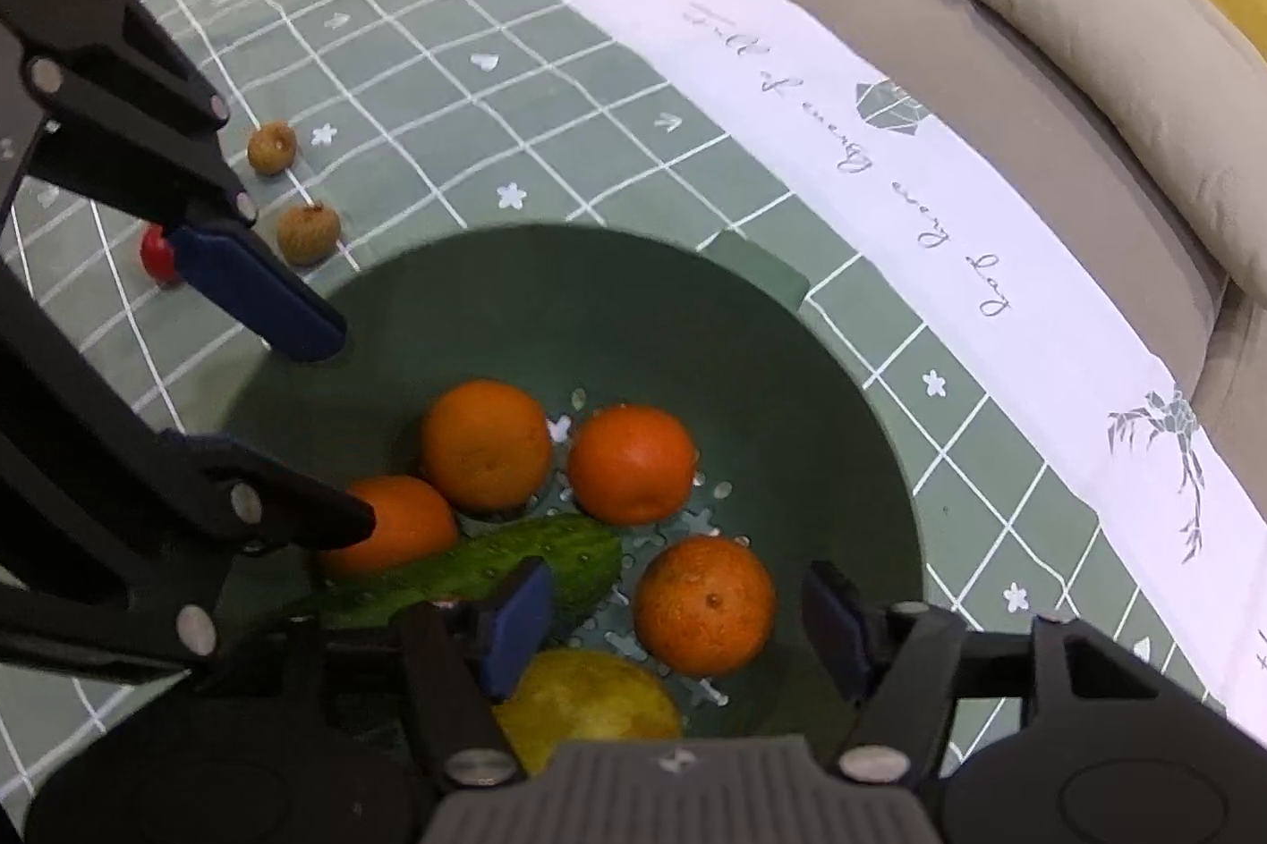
What width must the gripper clear to close on the orange? Answer: 4.4 cm, roughly.
Which would the camera see as farther away: the green colander bowl or the yellow fruit? Answer: The green colander bowl.
Estimate the camera's range to the green checked tablecloth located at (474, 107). Answer: Roughly 30.1 cm.
